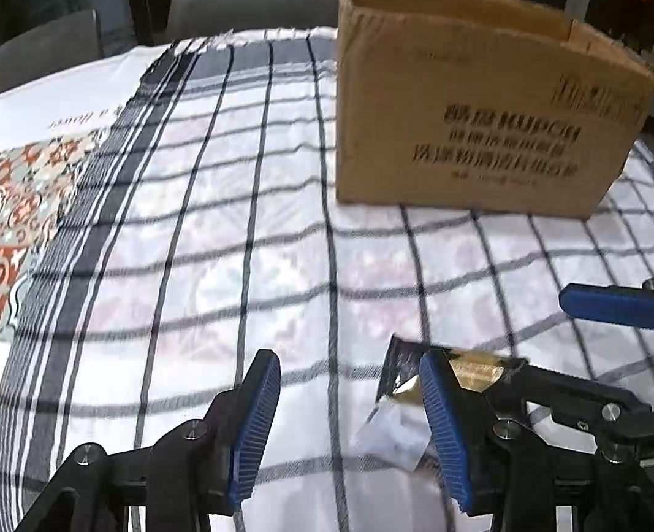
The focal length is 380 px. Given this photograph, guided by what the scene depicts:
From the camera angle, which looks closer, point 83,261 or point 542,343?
point 542,343

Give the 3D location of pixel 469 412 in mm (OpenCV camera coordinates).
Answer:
(34, 35, 82)

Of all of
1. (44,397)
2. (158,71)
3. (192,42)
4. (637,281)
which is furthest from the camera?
(192,42)

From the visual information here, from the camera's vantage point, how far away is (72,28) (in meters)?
0.541

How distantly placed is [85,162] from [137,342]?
0.825ft

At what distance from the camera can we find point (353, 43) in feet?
0.608

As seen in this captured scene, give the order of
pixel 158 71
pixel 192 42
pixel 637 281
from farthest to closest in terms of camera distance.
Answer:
pixel 192 42
pixel 158 71
pixel 637 281

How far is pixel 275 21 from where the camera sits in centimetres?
59.3

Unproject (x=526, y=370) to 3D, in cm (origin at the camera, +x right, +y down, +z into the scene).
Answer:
(7.9, 4.2, 13.2)

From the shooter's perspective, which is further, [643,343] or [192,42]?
[192,42]

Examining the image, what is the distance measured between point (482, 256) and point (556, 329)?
77 millimetres

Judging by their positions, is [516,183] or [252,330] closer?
[252,330]

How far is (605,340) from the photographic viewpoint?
0.214 meters

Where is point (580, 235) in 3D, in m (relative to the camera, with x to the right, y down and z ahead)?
(0.220, -0.026, 0.275)

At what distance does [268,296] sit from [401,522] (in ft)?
0.521

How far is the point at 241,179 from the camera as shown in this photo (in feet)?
1.033

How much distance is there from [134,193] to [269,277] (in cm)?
16.6

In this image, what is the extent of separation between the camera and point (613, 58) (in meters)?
0.214

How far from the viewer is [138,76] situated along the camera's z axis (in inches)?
19.02

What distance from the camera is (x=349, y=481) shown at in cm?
17.1

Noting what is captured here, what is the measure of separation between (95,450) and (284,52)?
1.867 feet

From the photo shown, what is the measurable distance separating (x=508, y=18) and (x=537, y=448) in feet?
1.185

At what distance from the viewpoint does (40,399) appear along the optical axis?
0.628ft
